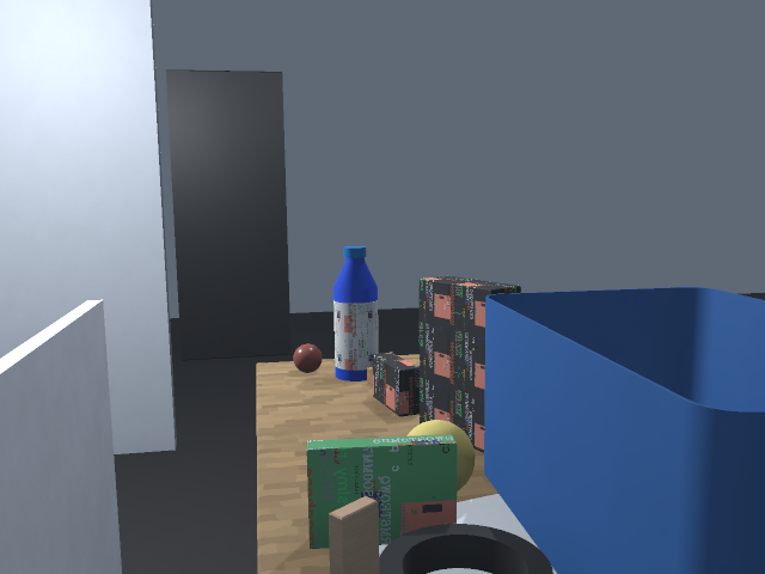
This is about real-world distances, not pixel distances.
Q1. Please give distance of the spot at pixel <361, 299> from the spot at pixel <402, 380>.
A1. ~6.6 in.

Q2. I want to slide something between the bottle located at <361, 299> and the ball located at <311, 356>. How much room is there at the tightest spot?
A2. ~0.9 in.

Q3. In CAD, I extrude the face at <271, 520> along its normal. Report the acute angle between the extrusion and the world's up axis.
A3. ~0°.

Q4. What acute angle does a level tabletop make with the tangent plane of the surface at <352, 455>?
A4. ~88°.

